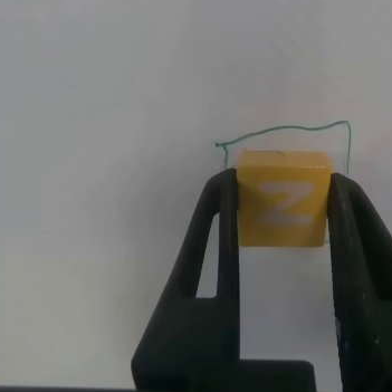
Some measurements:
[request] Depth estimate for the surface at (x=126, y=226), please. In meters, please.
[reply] Looks like 0.159 meters.
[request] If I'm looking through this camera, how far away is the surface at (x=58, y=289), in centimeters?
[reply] Around 17.7 centimeters.
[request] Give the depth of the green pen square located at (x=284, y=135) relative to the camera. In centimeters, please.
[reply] Its depth is about 13.3 centimeters.
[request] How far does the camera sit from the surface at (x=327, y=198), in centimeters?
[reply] Depth: 11.5 centimeters.
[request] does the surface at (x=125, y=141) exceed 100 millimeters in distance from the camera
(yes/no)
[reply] Yes.
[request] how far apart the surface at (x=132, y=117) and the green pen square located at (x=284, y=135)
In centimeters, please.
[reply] About 5.7 centimeters apart.
